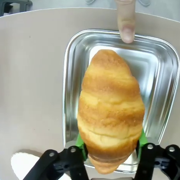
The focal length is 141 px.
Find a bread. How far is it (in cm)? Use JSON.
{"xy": [110, 108], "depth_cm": 10.0}
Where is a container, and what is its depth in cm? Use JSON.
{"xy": [168, 93], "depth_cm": 15.3}
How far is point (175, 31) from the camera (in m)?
0.17
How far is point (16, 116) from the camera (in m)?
0.26
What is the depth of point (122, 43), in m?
0.18
